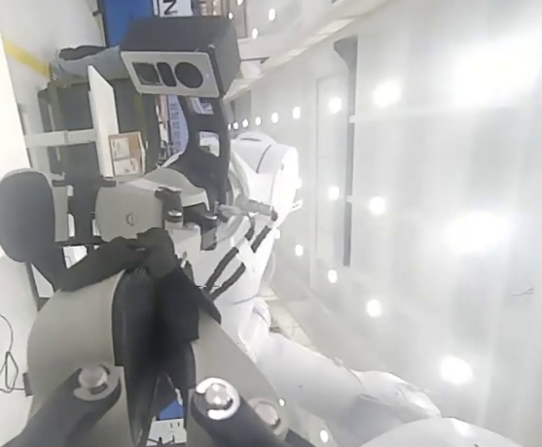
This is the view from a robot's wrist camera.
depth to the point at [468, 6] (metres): 5.45
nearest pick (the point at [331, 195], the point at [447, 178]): point at [447, 178]
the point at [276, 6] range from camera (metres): 7.15
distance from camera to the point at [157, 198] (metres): 0.27
